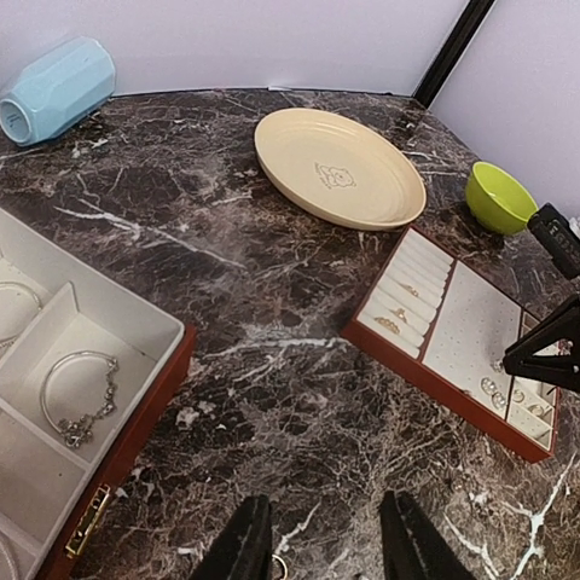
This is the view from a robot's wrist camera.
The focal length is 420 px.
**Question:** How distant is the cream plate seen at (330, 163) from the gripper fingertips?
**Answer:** About 16.3 in

